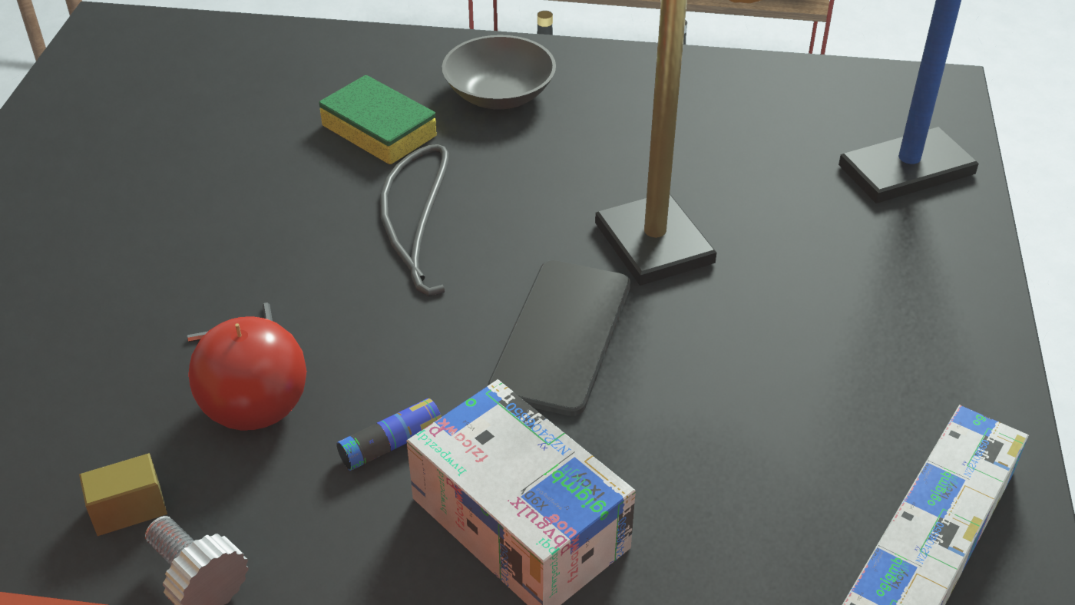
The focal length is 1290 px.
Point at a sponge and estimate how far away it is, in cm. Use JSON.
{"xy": [378, 119], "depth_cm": 110.4}
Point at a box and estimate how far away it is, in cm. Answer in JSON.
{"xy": [521, 495], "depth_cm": 77.1}
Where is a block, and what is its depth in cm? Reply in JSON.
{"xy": [122, 494], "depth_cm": 80.7}
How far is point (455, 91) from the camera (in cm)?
114.6
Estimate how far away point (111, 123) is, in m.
1.144
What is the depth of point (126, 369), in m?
0.928
